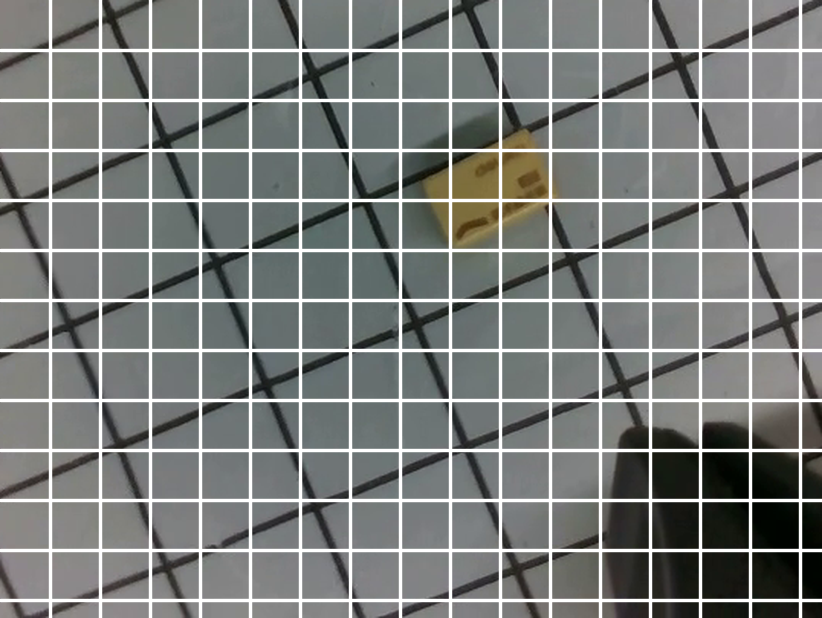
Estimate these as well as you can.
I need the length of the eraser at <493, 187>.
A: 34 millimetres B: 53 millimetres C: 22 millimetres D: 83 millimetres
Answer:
A: 34 millimetres
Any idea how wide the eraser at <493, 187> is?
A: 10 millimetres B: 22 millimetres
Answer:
B: 22 millimetres
